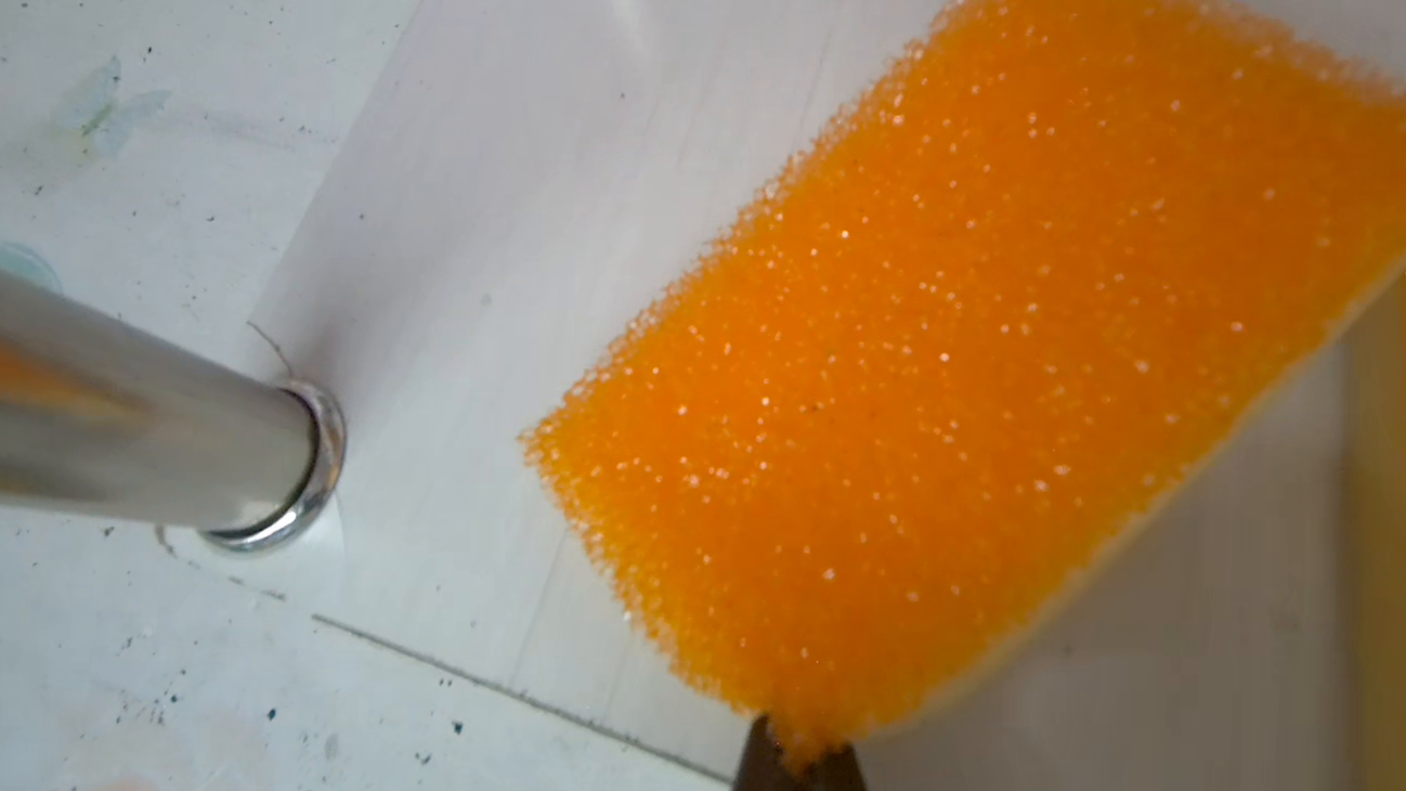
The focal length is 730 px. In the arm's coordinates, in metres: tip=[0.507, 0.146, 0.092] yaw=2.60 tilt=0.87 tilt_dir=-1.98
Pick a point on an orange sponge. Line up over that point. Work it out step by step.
Orange sponge: at (993, 349)
Spot straight below the gripper: (820, 734)
Gap right in the image ~ 0.028 m
Gap up in the image ~ 0.047 m
Image right, in the arm's axes = (cos(yaw), sin(yaw)) = (cos(2.60), sin(2.60)) = (-0.857, 0.516)
Image up, in the arm's axes = (-sin(yaw), cos(yaw)) = (-0.516, -0.857)
Move = gap right * image right + gap up * image up = 0.028 * (-0.857, 0.516) + 0.047 * (-0.516, -0.857) = (-0.048, -0.026) m
Goal = tip + move = (0.507, 0.146) + (-0.048, -0.026) = (0.459, 0.120) m
Length of the move = sqrt((-0.048)**2 + (-0.026)**2) = 0.055 m
Lined up to begin with (within 0.02 m)? 0.055 >= 0.02, so no
